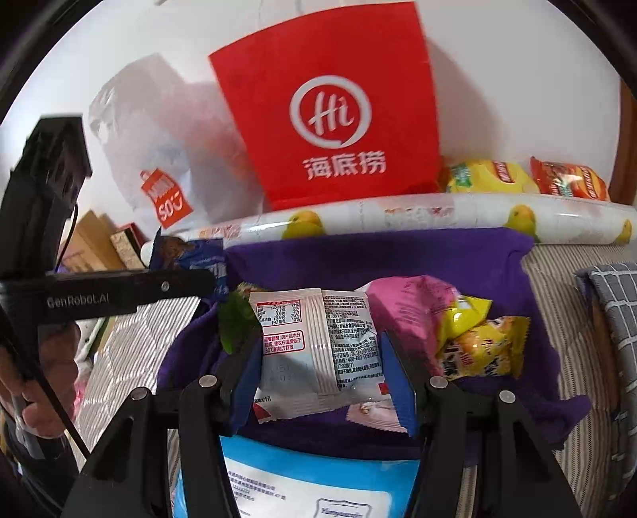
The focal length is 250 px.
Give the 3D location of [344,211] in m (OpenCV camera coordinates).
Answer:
(0.022, -0.063, 0.252)

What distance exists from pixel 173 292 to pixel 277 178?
0.215 metres

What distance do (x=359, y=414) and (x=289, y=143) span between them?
10.74 inches

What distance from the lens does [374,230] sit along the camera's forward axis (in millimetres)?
249

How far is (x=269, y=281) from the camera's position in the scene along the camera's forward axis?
28.0cm

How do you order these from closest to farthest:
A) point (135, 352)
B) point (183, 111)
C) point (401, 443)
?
1. point (401, 443)
2. point (183, 111)
3. point (135, 352)

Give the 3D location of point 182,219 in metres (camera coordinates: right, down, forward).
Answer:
(-0.211, -0.077, 0.321)

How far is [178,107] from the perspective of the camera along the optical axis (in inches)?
8.76

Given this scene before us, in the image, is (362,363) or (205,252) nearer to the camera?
(362,363)

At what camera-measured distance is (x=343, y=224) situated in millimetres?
254

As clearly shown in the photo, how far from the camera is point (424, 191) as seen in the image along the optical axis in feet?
0.859

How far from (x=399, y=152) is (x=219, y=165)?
229 millimetres

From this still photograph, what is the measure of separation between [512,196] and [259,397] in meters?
0.294

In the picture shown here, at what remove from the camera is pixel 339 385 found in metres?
0.101

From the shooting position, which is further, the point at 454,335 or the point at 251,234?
the point at 251,234

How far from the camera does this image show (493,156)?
0.293 meters

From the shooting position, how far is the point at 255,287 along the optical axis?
0.784ft

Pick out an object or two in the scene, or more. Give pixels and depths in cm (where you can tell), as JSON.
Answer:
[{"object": "blue-white package", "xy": [314, 481], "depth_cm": 9.2}, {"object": "white snack packet", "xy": [314, 339], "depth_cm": 10.6}, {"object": "checked cushion", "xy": [613, 318]}, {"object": "pink packet", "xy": [402, 307], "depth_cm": 13.7}]
